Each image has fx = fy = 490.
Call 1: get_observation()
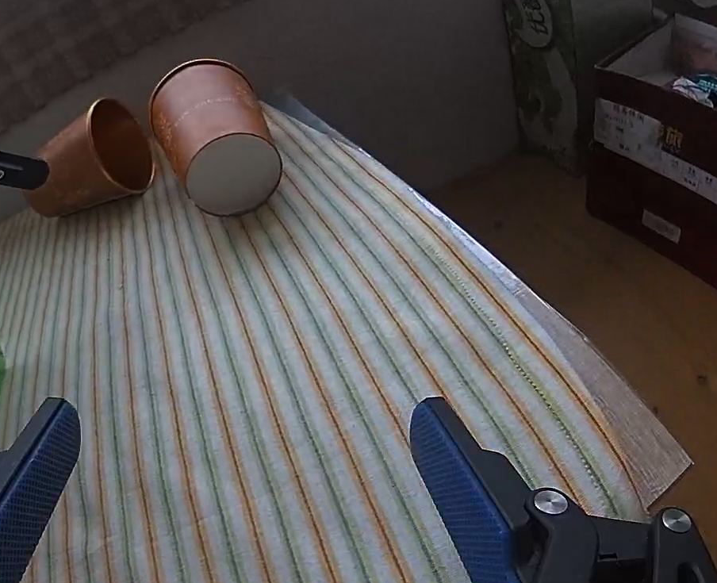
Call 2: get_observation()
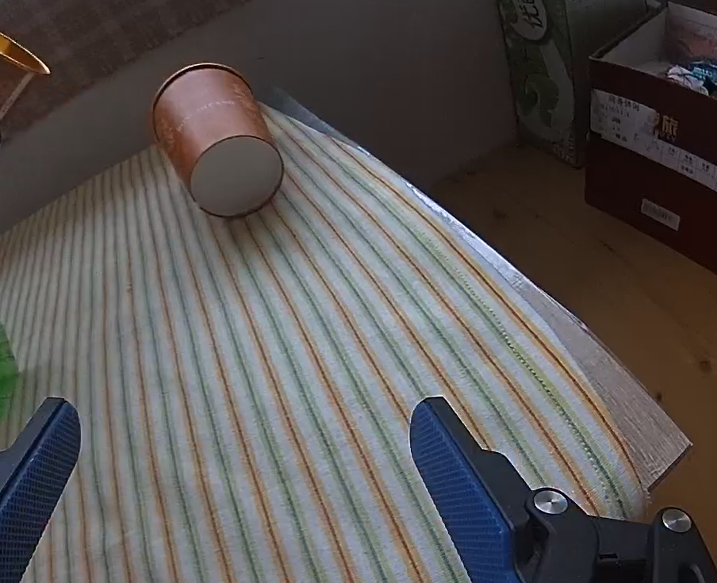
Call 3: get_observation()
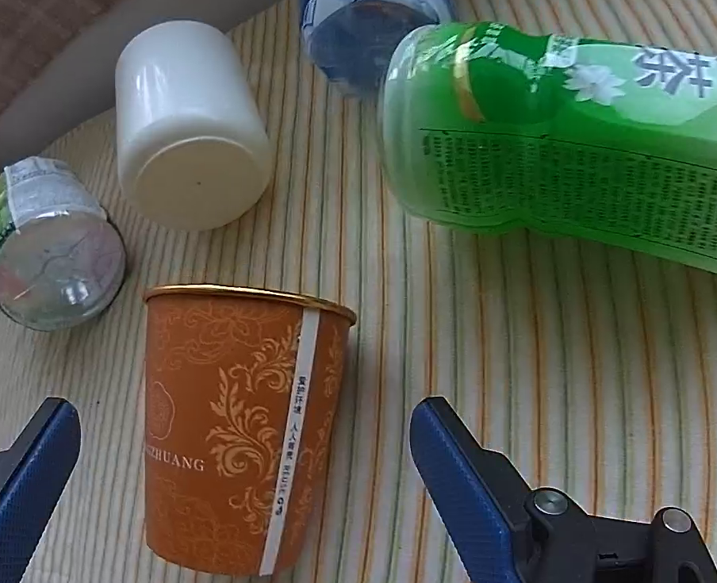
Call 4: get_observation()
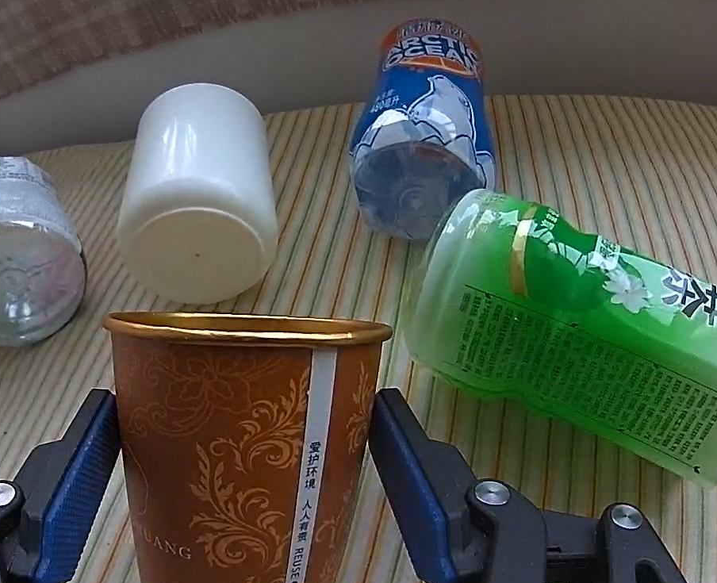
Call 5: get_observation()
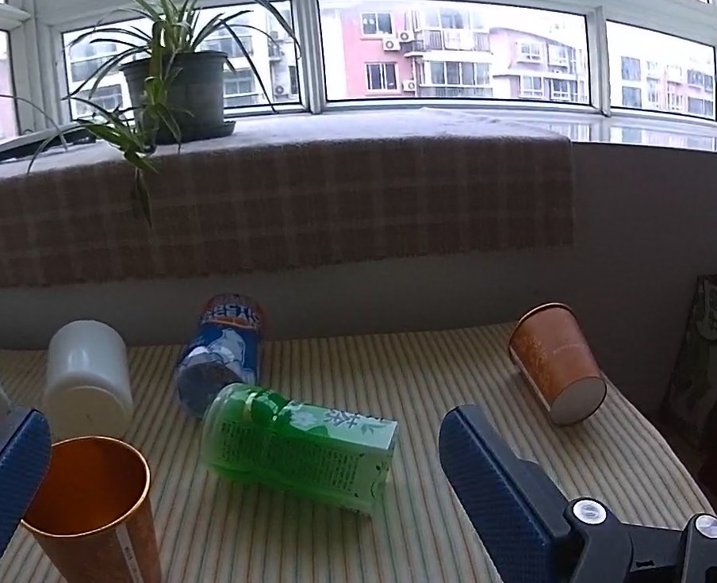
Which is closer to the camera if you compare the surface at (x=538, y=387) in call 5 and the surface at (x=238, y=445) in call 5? The surface at (x=238, y=445) in call 5 is closer to the camera.
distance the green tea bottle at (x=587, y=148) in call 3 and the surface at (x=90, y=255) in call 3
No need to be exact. I get 231 millimeters.
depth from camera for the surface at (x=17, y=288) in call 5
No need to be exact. Roughly 454 millimeters from the viewpoint.
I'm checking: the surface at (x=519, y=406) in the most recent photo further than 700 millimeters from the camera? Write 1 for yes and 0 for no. 0
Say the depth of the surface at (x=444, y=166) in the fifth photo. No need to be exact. Around 489 millimeters.
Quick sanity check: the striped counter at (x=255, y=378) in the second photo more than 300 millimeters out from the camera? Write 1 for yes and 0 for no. 0
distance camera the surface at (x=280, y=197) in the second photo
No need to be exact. The camera is 262 millimeters from the surface at (x=280, y=197) in the second photo.
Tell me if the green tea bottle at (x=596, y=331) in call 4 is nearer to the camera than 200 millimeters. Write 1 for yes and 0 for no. 1
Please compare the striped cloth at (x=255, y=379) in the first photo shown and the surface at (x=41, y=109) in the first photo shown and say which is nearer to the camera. The closer one is the striped cloth at (x=255, y=379) in the first photo shown.
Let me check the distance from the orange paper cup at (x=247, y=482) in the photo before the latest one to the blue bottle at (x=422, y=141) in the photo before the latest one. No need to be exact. About 135 millimeters, straight-line.
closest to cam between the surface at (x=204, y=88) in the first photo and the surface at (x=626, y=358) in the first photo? The surface at (x=204, y=88) in the first photo is the nearer one.
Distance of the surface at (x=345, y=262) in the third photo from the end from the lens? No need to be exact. Somewhere near 188 millimeters.
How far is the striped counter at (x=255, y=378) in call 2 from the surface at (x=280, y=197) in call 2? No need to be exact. roughly 118 millimeters
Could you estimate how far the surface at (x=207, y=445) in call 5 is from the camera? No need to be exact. Around 273 millimeters.
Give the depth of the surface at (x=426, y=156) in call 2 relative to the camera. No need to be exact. The camera is 588 millimeters from the surface at (x=426, y=156) in call 2.
